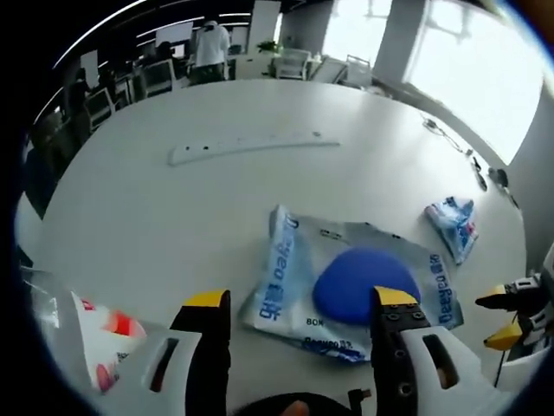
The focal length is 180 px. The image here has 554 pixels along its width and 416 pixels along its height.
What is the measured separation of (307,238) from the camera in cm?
16.3

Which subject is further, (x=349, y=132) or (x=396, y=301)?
(x=349, y=132)

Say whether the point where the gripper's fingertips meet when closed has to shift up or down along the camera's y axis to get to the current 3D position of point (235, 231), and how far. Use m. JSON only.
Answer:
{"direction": "up", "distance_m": 0.032}

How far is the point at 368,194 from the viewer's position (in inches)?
9.45

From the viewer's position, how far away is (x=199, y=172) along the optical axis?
8.75 inches

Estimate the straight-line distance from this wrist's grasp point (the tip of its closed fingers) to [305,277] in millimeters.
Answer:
24

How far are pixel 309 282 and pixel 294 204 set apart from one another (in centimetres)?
9.4

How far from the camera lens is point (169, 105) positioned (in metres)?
0.395

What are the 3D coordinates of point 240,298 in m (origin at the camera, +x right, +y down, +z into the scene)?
(-0.044, 0.070, 0.136)

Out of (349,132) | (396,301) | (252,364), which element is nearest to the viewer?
(396,301)

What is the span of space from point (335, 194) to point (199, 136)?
0.842ft

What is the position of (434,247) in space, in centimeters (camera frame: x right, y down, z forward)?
(19.7, 4.8, 19.8)

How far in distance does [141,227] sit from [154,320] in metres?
0.107

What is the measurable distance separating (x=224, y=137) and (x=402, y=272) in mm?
324

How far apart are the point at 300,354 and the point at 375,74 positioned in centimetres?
311.0

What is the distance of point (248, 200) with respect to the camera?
0.203 metres

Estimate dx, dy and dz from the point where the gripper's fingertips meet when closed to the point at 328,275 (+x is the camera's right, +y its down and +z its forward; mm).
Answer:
(31, 1, 22)

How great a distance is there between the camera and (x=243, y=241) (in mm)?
170

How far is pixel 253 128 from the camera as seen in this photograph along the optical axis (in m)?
0.312

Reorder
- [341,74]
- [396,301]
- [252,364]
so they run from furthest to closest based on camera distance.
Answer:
1. [341,74]
2. [252,364]
3. [396,301]

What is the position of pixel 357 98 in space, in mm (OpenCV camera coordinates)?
(270, -484, 631)

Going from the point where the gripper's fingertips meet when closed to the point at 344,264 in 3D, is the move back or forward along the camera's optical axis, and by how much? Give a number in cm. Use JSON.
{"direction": "forward", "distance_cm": 3.0}

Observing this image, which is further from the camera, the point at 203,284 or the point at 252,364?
the point at 203,284

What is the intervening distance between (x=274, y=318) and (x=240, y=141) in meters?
0.263

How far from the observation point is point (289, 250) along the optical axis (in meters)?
0.151

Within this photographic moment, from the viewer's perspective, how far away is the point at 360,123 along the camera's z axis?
0.418 m

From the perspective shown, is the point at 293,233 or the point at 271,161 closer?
the point at 293,233
